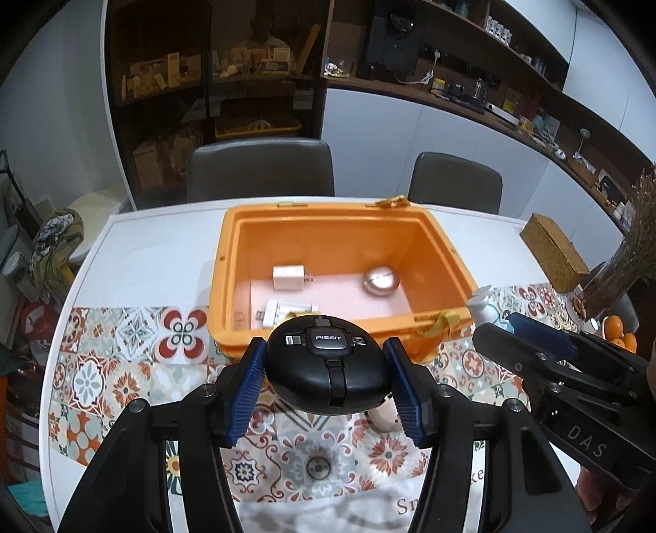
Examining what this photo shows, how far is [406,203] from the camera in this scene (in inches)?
13.43

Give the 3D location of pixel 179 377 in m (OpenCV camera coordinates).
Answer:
(-0.203, 0.137, 0.291)

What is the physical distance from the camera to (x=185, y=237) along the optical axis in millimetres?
462

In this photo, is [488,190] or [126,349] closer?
[126,349]

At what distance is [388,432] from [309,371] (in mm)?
263

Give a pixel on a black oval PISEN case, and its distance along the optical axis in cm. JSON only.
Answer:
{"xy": [328, 371], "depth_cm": 9.6}

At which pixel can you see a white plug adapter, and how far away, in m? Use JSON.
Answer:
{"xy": [289, 278], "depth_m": 0.371}

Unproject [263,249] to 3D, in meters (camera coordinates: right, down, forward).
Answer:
(-0.088, -0.042, 0.352)

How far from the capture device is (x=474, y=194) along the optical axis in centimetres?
66.1

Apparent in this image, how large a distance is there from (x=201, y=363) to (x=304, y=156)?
20.43 inches

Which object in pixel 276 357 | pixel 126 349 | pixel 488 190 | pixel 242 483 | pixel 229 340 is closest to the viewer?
pixel 276 357

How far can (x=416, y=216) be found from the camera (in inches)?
13.96

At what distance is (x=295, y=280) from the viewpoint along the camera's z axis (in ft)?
1.229

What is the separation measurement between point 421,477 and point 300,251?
36.6 centimetres

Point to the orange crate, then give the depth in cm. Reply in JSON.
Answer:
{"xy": [230, 246], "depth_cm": 26.4}

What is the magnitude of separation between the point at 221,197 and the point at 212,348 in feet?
1.332

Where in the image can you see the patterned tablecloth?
[107, 381]

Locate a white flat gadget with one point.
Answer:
[287,312]

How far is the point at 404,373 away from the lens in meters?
0.091

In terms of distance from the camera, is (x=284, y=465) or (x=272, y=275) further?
(x=272, y=275)

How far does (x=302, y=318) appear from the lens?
12.0 centimetres

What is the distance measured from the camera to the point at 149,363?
0.293 m
